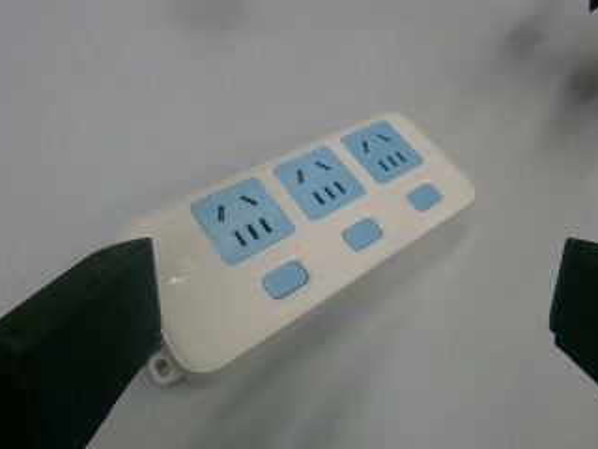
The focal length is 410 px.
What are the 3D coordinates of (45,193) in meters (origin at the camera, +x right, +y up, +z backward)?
(-0.124, 0.015, -0.203)

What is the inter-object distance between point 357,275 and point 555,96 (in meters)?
0.260

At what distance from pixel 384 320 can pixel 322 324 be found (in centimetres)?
3.1

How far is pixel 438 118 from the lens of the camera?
0.906 feet

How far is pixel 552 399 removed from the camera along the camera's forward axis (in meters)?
0.188

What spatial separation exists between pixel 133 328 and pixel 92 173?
160 mm

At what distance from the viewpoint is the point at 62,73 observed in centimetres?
24.4

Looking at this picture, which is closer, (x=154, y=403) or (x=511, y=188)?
(x=154, y=403)

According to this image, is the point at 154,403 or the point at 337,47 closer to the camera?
the point at 154,403

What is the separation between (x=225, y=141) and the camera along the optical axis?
0.777ft

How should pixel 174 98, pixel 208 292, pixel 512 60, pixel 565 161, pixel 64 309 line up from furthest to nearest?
pixel 512 60 → pixel 565 161 → pixel 174 98 → pixel 208 292 → pixel 64 309

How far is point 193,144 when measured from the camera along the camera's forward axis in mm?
232

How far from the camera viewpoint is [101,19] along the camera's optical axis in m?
0.272

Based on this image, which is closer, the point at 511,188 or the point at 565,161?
the point at 511,188

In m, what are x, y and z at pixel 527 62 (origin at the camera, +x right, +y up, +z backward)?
(0.193, 0.136, -0.331)

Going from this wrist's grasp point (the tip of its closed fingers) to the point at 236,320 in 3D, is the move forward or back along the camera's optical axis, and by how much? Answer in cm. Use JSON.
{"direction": "forward", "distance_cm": 4.4}

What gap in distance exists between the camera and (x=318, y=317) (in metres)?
0.191

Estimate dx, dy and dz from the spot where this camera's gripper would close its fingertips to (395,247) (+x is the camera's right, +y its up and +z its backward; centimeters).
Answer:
(2.9, -0.3, -7.1)

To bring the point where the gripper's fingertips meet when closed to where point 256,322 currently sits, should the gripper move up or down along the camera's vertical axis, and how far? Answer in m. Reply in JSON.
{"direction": "down", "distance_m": 0.030}

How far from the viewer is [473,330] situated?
0.200 m

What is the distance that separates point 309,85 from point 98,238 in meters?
0.162

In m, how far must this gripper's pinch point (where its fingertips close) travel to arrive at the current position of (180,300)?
0.078

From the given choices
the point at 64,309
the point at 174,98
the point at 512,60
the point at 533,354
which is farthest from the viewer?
the point at 512,60

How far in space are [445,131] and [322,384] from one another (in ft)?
0.609

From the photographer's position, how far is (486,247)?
0.744 feet

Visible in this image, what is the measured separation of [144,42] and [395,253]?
0.213 m

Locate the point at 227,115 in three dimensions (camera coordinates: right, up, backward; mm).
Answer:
(-43, 66, -248)
